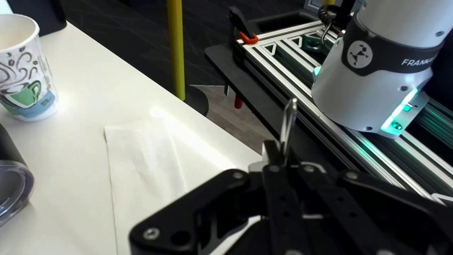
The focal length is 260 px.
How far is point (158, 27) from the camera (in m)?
2.277
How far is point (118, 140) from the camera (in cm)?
34.8
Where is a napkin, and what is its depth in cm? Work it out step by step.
Location: (148, 185)
Opposite edges: (112, 189), (184, 181)
Apparent size = sqrt((184 - 112)**2 + (189 - 181)**2) = 72 px
True size ~ 8.3 cm
Distance from the camera = focal length * true size / apparent size = 260 * 8.3 / 72 = 30.0 cm
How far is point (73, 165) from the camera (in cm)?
31.9
